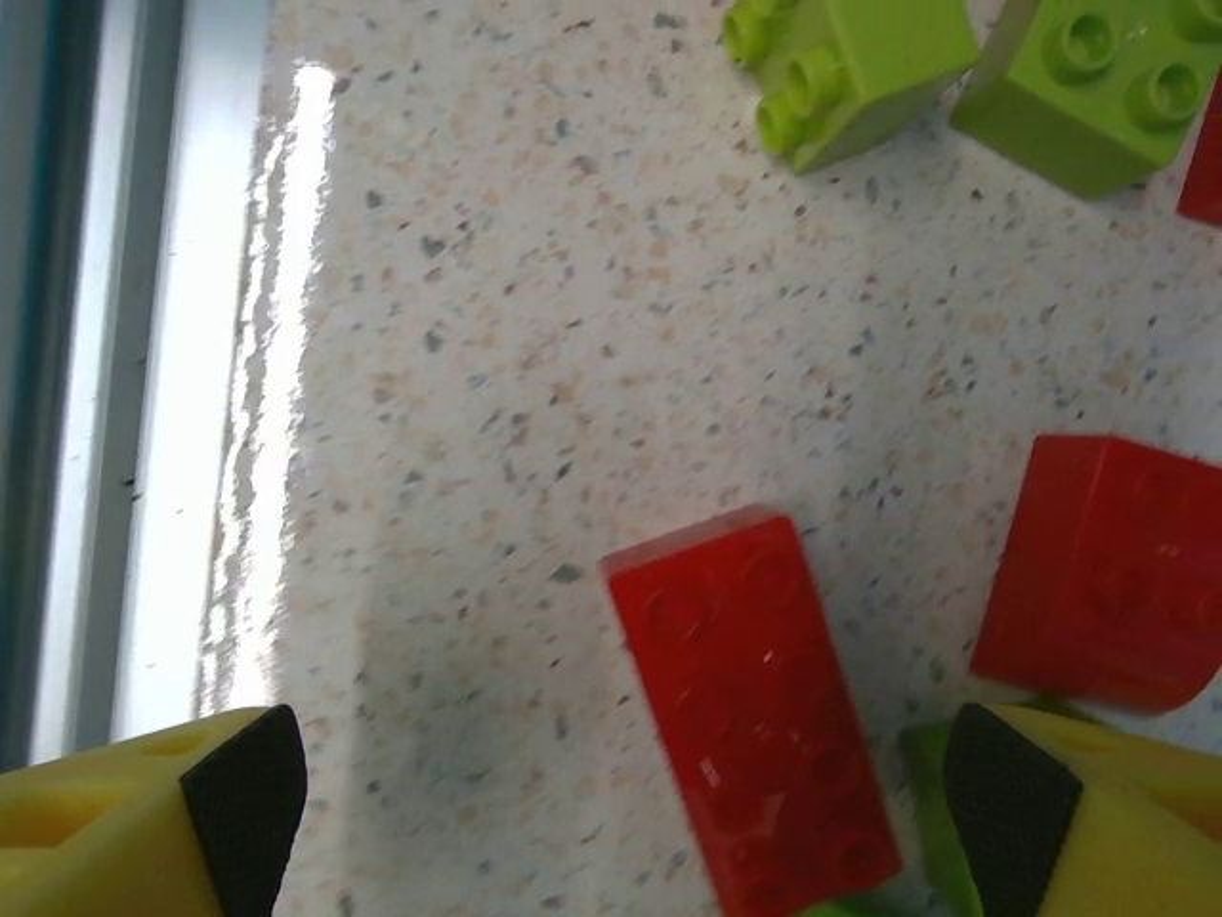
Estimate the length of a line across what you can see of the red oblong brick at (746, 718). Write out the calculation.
Real size ≈ 3.1 cm
Edges: (663, 747), (846, 684)
Size in pixels = √((846 - 663)² + (747 - 684)²) = 194 px
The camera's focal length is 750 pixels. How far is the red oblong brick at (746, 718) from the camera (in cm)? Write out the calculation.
Depth = focal length · real size / size in pixels = 750 · 3.1 / 194 = 12.0 cm
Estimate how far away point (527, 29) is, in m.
0.130
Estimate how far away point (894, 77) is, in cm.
10.4
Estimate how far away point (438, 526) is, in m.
0.133
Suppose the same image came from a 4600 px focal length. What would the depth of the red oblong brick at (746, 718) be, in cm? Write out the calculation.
Depth = focal length · real size / size in pixels = 4600 · 3.1 / 194 = 73.5 cm
